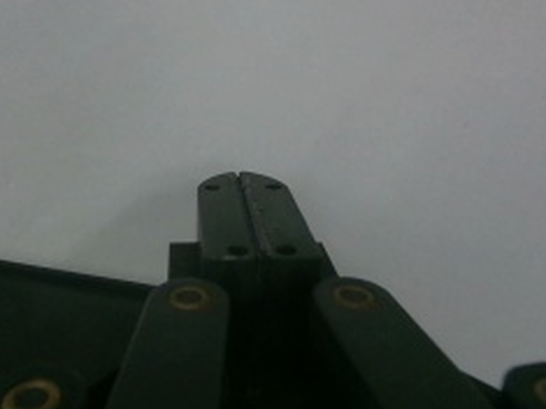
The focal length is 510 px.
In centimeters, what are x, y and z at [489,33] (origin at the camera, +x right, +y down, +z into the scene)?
(5.4, -4.3, 13.4)

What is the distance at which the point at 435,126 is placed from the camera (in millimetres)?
127

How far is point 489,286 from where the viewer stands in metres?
0.122

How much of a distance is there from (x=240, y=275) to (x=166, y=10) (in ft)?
0.252

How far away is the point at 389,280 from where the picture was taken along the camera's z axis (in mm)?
119

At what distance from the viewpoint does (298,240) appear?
3.15 inches

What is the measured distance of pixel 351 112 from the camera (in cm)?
12.4

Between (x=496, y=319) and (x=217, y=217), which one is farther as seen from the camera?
(x=496, y=319)

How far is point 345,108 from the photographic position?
0.124 metres

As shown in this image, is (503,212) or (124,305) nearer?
(124,305)

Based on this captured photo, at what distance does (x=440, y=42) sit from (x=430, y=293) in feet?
0.202

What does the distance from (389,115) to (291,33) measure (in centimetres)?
3.1

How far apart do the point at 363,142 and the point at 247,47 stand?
36 millimetres

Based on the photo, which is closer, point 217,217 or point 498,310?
point 217,217

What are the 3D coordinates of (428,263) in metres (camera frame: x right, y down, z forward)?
(0.034, 0.013, 0.121)

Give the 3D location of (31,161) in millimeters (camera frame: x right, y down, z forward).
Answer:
(-55, -10, 108)

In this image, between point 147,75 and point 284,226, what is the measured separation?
5.7cm

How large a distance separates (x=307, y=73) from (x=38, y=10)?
0.222ft

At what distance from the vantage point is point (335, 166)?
12.1cm

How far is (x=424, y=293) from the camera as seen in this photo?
0.392ft

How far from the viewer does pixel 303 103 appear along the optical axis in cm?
12.2
